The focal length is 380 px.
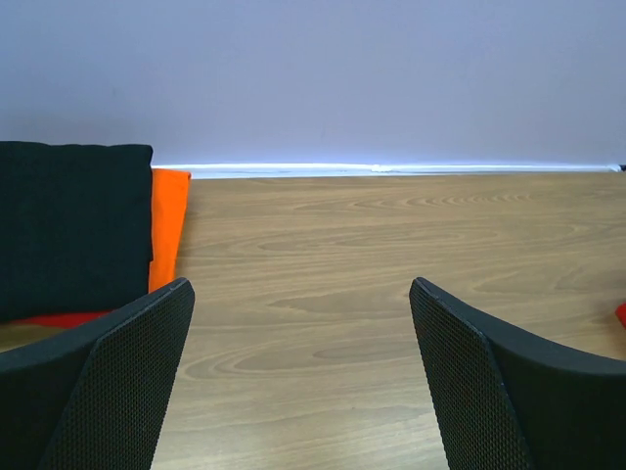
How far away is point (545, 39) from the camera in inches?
21.37

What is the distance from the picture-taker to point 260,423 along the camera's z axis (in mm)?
419

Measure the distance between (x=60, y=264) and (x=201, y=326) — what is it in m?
0.17

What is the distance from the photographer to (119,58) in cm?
48.7

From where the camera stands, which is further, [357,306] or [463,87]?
[463,87]

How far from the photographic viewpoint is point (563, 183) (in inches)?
28.56

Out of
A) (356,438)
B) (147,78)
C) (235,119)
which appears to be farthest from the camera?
(235,119)

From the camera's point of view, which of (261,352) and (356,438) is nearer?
(356,438)

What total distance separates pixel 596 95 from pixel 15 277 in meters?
0.87

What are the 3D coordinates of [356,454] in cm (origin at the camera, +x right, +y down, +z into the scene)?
(4.4, 23.3, 41.1)

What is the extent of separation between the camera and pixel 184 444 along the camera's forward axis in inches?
15.68

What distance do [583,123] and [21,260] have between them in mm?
880

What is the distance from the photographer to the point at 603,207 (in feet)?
2.29

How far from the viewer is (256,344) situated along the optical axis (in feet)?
1.55

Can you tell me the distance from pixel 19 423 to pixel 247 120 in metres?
0.57

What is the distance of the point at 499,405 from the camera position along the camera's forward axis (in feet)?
0.26

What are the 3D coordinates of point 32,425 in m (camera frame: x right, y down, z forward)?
(-0.050, 0.033, 0.066)

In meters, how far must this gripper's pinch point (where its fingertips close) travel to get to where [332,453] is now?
0.34

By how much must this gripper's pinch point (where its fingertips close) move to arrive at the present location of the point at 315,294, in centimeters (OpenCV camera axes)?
(0.6, 5.5, 37.3)

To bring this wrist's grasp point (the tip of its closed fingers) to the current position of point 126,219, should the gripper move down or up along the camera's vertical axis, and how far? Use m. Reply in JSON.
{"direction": "up", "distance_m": 0.043}

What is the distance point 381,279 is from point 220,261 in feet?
0.75

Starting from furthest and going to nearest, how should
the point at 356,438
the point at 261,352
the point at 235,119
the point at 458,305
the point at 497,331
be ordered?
1. the point at 235,119
2. the point at 261,352
3. the point at 356,438
4. the point at 458,305
5. the point at 497,331

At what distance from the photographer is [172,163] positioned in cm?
63.3

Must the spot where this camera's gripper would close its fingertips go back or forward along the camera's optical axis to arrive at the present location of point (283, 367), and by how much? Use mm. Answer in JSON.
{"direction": "forward", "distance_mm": 309}

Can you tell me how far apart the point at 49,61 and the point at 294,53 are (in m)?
0.31

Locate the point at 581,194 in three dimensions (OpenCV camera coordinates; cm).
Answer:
(50.1, -8.5, 71.4)

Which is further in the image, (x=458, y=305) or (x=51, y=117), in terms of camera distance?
(x=51, y=117)
